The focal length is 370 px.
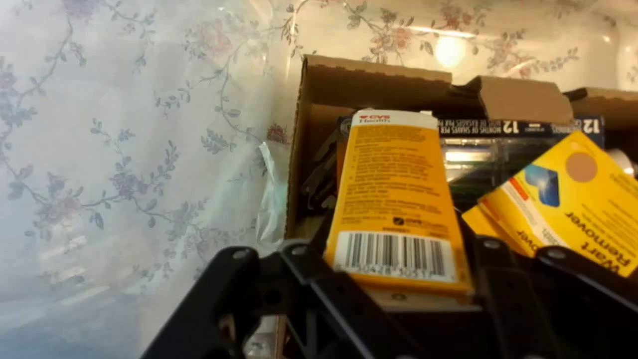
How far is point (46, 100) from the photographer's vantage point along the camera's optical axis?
1.044 feet

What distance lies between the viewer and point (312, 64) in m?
0.219

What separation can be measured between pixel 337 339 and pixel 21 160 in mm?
353

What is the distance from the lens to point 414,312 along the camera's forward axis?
0.317 feet

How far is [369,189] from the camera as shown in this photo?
147 mm

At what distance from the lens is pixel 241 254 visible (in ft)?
0.387

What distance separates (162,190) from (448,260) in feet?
0.878

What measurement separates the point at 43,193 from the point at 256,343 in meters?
0.223

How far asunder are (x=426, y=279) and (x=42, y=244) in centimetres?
33.6

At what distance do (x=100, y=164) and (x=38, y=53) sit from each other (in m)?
0.113

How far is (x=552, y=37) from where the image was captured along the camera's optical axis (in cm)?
34.2

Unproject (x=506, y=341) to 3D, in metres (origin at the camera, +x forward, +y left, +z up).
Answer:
(0.076, -0.038, -0.033)

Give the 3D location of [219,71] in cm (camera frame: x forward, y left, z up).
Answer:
(32.7, 9.1, 9.9)

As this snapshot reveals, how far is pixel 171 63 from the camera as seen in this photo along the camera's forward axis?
1.069 feet

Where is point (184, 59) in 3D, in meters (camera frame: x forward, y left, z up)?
(0.327, 0.123, 0.109)

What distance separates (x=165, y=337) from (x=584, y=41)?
0.417m

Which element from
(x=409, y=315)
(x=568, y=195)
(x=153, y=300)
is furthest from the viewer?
(x=153, y=300)

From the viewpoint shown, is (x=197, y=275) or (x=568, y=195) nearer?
(x=568, y=195)

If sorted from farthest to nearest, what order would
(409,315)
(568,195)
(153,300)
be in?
(153,300) → (568,195) → (409,315)

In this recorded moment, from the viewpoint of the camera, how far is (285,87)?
1.076 ft

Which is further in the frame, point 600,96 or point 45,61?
point 45,61

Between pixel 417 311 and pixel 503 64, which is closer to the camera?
pixel 417 311

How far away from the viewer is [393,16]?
338 millimetres
